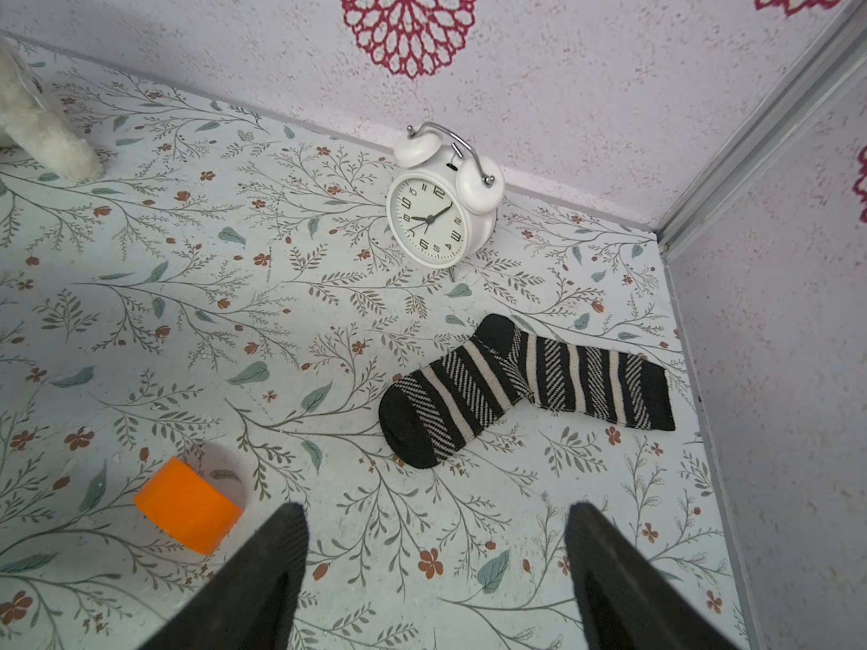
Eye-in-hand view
Are you pointing at the white alarm clock located at (x=440, y=213) closely enough that the miss is under 2.2 cm? yes
Please find the distance between the striped sock located at (x=528, y=382) and the gripper's fingertips. Use cm. Just the number. 28.9
By how much should the gripper move forward to bring its tips level with the white alarm clock located at (x=440, y=213), in cm? Just the number. 31.5
How far are the gripper fingertips from the orange block located at (x=187, y=512), in cm? Just the number. 22.5
